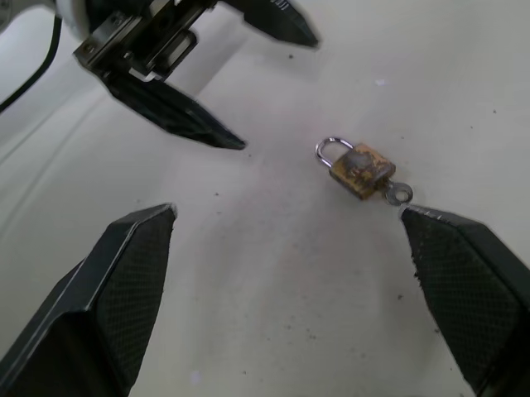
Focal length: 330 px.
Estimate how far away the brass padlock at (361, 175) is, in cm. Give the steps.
Real size: about 2.1 cm
Edge pixels: (350, 190), (379, 154)
Apparent size = sqrt((379 - 350)^2 + (190 - 154)^2) = 46 px
Distance = focal length * real size / apparent size = 330 * 2.1 / 46 = 15.1 cm
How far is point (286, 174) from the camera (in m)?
0.17
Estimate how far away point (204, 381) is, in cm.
12.6
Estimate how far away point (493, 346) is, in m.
0.06
